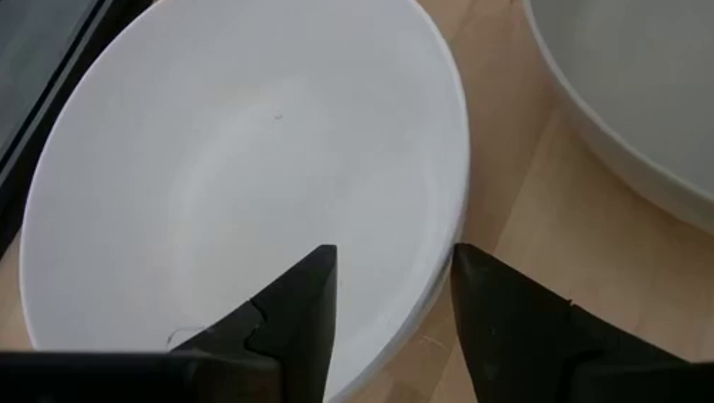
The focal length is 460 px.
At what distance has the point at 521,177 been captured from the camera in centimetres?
16.6

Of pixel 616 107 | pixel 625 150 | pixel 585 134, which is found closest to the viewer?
pixel 625 150

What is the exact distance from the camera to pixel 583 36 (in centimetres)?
16.2

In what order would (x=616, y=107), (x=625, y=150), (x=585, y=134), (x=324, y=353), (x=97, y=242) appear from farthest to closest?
(x=97, y=242) > (x=616, y=107) > (x=585, y=134) > (x=625, y=150) > (x=324, y=353)

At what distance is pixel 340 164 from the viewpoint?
0.186 metres

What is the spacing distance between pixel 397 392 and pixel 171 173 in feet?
0.424

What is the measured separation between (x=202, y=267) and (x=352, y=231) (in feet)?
0.217

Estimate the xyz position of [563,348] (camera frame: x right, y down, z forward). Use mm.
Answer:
(28, 20, 62)

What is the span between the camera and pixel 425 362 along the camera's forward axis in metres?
0.159

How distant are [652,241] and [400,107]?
3.68 inches

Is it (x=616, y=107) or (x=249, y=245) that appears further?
(x=249, y=245)

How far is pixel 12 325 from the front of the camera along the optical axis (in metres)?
0.235

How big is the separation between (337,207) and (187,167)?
7.2cm

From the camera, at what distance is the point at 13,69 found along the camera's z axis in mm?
1904

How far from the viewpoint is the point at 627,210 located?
0.151 m

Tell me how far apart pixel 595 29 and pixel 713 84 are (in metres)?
0.042

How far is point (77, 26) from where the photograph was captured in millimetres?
260

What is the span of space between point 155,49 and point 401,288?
13.5 centimetres

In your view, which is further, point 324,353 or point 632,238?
point 632,238

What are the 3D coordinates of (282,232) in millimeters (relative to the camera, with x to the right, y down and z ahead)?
(-30, 13, 188)

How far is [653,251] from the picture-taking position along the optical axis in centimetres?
14.5

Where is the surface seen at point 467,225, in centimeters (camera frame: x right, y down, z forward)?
(4.0, 0.9, 16.8)

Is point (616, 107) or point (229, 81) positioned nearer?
point (616, 107)
